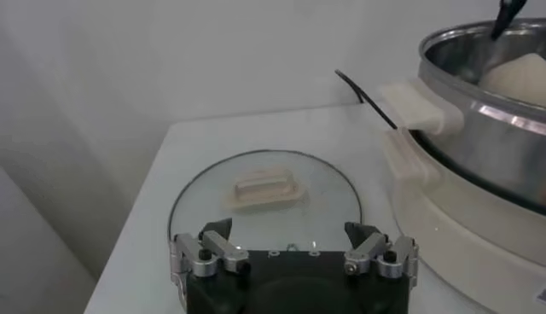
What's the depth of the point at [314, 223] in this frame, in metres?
0.386 metres

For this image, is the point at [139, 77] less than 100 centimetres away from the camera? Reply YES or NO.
YES

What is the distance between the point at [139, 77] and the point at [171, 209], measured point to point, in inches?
12.4 inches

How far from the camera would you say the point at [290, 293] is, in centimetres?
13.3 centimetres

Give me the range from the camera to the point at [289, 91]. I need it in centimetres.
62.8 centimetres

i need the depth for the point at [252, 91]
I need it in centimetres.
62.1 centimetres

